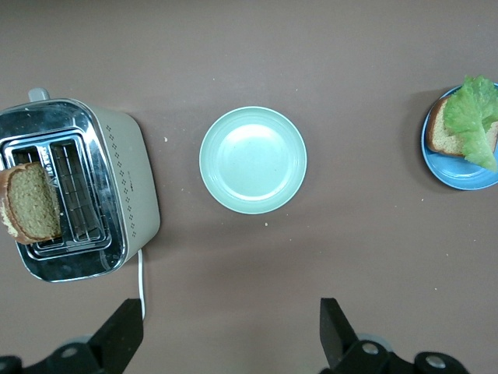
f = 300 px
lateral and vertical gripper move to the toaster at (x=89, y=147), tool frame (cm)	left: 20.5 and up: 9.8
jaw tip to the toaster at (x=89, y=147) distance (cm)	33.2
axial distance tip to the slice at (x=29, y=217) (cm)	22.3
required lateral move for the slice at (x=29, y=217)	left
